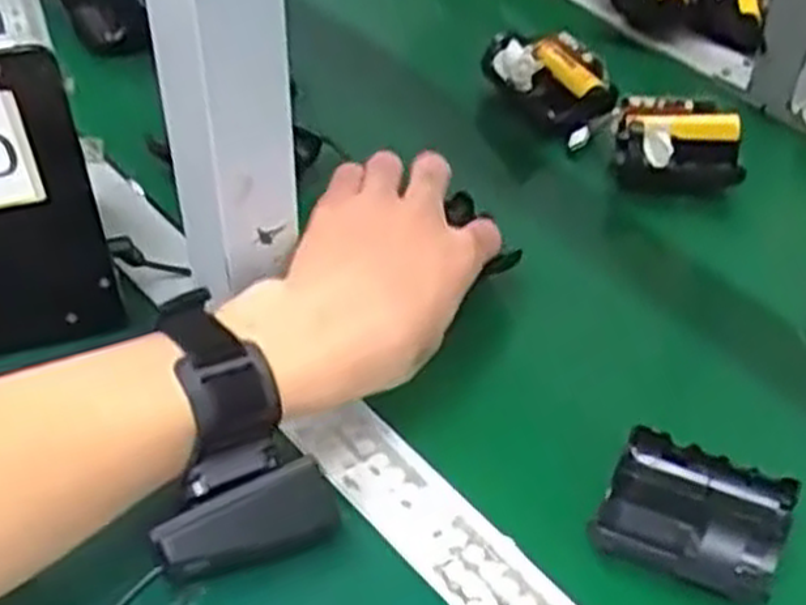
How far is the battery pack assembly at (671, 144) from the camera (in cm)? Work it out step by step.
Edges: (613, 144), (741, 144)
Physical size ~ 8.1 cm
Size in the image = 741 - 613 = 128 px
Focal length ~ 990 px
Distance = focal length * physical size / size in the image = 990 * 8.1 / 128 = 62.6 cm
